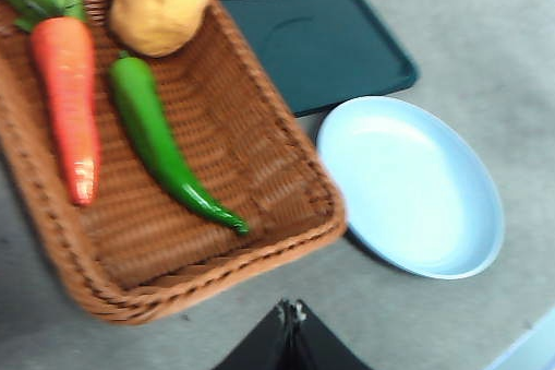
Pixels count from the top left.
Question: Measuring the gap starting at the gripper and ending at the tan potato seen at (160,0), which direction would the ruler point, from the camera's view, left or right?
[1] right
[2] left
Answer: 2

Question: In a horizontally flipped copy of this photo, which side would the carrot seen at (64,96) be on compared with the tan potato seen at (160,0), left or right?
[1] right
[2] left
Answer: 1

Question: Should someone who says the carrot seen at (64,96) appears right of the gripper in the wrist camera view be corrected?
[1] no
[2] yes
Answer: 2

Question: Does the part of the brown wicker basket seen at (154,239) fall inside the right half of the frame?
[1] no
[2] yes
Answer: 1

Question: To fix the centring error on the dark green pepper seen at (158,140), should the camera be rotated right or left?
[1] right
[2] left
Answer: 2

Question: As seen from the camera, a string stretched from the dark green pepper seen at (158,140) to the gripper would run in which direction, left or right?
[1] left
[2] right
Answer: 2

